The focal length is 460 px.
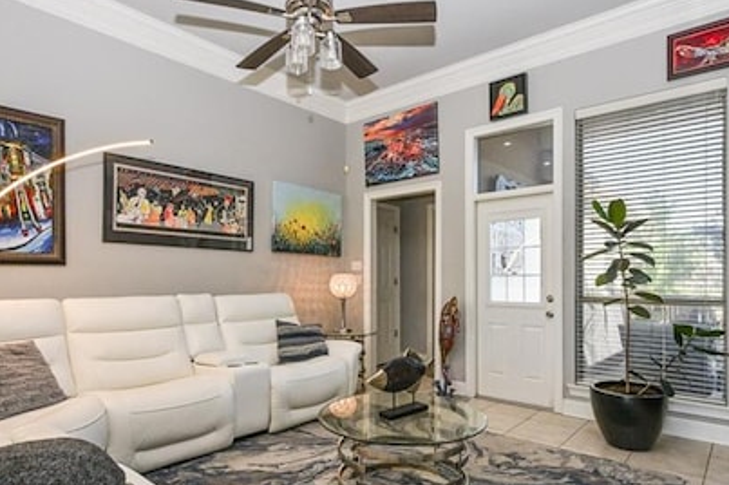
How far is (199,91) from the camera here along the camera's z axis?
4117mm

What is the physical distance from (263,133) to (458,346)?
280cm

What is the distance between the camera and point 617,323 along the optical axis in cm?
349

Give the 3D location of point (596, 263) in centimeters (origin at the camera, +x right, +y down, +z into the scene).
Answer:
(185, 18, 366)

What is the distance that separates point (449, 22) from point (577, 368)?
2.92 meters

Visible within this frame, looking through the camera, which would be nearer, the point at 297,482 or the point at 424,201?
the point at 297,482

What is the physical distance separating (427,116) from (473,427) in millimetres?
3328

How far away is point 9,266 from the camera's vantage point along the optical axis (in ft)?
10.0

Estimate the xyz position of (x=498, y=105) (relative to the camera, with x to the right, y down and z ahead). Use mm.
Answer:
(1199, -1196, 4211)

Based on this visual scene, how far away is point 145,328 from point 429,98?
3338 mm

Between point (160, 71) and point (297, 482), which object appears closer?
point (297, 482)

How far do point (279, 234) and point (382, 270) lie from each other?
1.83 metres

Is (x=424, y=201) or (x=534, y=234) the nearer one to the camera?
(x=534, y=234)

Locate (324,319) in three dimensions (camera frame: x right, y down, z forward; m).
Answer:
(-0.43, 0.86, 5.02)

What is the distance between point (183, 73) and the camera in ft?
13.2

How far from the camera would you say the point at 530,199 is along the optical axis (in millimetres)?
4049

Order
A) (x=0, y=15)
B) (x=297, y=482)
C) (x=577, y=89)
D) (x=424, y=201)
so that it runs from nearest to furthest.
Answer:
(x=297, y=482) < (x=0, y=15) < (x=577, y=89) < (x=424, y=201)

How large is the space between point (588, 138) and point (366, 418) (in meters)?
2.88

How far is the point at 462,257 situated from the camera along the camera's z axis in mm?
4456

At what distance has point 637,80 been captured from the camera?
11.5 ft

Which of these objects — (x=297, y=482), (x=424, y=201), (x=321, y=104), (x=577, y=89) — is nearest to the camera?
(x=297, y=482)

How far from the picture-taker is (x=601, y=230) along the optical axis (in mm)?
3655

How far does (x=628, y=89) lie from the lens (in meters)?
3.55
